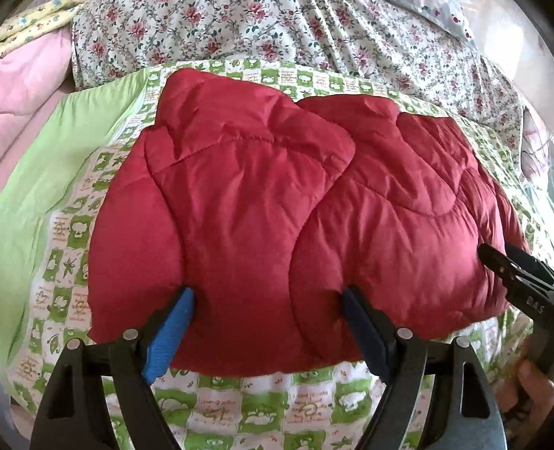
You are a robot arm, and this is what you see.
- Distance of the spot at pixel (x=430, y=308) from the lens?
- Relative to the camera, the spot at pixel (x=430, y=308) sits at a depth of 11 centimeters.
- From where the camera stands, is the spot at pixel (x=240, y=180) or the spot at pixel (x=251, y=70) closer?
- Of the spot at pixel (x=240, y=180) and the spot at pixel (x=251, y=70), the lower depth value goes to the spot at pixel (x=240, y=180).
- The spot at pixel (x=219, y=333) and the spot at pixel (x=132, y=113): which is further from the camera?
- Between the spot at pixel (x=219, y=333) and the spot at pixel (x=132, y=113), the one lying at greater depth is the spot at pixel (x=132, y=113).
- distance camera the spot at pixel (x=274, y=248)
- The spot at pixel (x=274, y=248) appears at a camera distance of 12 centimeters.
